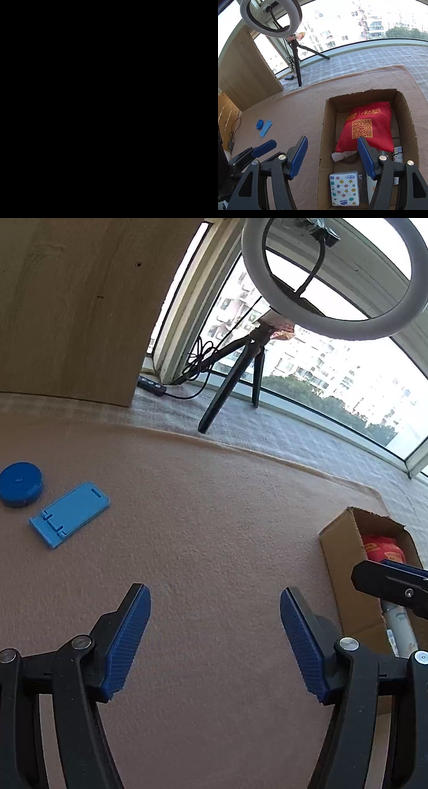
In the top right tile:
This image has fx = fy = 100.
Looking through the camera, the box at (411,123) is about 12.2 centimetres away.
In this photo, of the red bag at (365,127) and the spot at pixel (360,106), the more distant one is the spot at pixel (360,106).
Going straight from the spot at pixel (379,97) to the box at (411,123) covers 9.1 centimetres.
The real-world distance between the spot at pixel (307,129) and the red bag at (365,127) is approximately 18.0 centimetres.
The distance from the camera to the spot at pixel (286,105) is 38.9 centimetres.
distance from the spot at pixel (346,103) to the spot at pixel (301,113) is roughly 16.2 centimetres
Measured point to point, the spot at pixel (286,105) and the spot at pixel (300,65) are 25.2 centimetres apart.
The camera sees the spot at pixel (300,65) at a depth of 51.2 centimetres.
